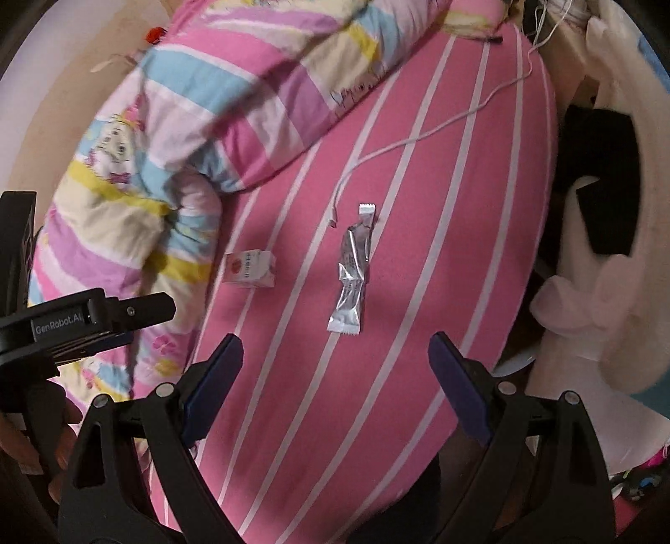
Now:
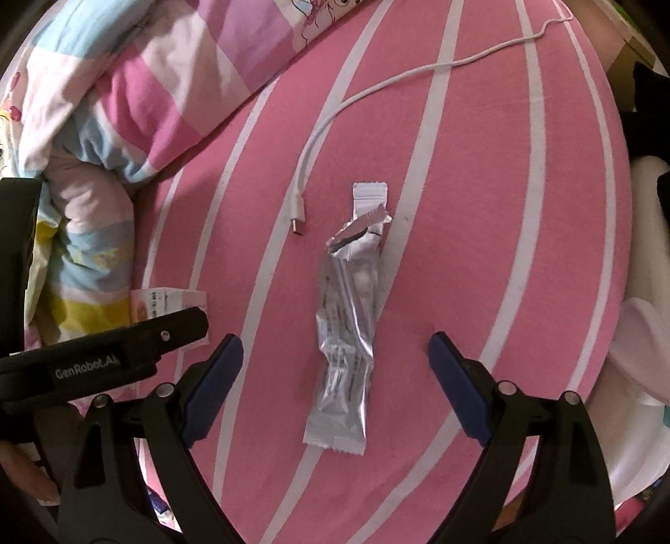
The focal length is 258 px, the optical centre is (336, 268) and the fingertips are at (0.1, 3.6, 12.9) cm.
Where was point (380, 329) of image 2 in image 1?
[369, 270]
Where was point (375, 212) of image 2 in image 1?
[368, 216]
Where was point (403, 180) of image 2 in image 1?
[383, 202]
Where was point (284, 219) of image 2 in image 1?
[325, 220]
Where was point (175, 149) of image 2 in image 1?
[258, 176]
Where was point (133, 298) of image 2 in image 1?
[231, 256]
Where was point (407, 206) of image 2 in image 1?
[384, 214]
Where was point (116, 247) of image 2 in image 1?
[212, 229]
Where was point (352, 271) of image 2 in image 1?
[356, 239]
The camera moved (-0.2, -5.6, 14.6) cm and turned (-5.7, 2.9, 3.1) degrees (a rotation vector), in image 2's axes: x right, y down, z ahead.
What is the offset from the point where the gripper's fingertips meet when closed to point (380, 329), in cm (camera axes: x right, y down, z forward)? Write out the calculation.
Match in image 1: (369, 270)
Lens distortion: small
With the camera's turn undone = (369, 270) rotated by (5.7, -2.9, -3.1) degrees = (355, 243)
Parallax in y = 243 - 329 = -86 px
Pixels from centre = 243 - 268 = -25 px
Depth = (focal length * move down - pixels from centre * move ahead) / parallax = (258 * (-5.6) - (-25) * 14.6) / (-86) = (-1444.8 - (-365)) / (-86) = -1079.8 / (-86) = 12.6 cm
Right of the camera = (x - centre x) * depth / focal length = (380 - 336) * 12.6 / 258 = 2.1 cm
Down from the camera = (y - centre y) * depth / focal length = (329 - 268) * 12.6 / 258 = 3.0 cm
Offset = (right, down, depth) - fingertips = (2.1, 3.0, 12.6) - (0.1, 3.6, 12.9) = (2.0, -0.6, -0.3) cm
Would the fingertips close on that exact spot? maybe
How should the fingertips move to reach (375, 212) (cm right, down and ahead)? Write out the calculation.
Match in image 1: (368, 216)
Lens distortion: small
With the camera's turn undone = (368, 216) rotated by (5.7, -2.9, -3.1) degrees = (352, 188)
Parallax in y = 188 - 212 = -24 px
Pixels from centre = 188 - 268 = -80 px
Depth = (focal length * move down - pixels from centre * move ahead) / parallax = (258 * (-5.6) - (-80) * 14.6) / (-24) = (-1444.8 - (-1168)) / (-24) = -276.8 / (-24) = 11.5 cm
Right of the camera = (x - centre x) * depth / focal length = (375 - 336) * 11.5 / 258 = 1.7 cm
Down from the camera = (y - centre y) * depth / focal length = (212 - 268) * 11.5 / 258 = -2.5 cm
Offset = (right, down, depth) - fingertips = (1.7, -2.5, 11.5) - (0.1, 3.6, 12.9) = (1.6, -6.1, -1.4) cm
Would the fingertips close on that exact spot? no
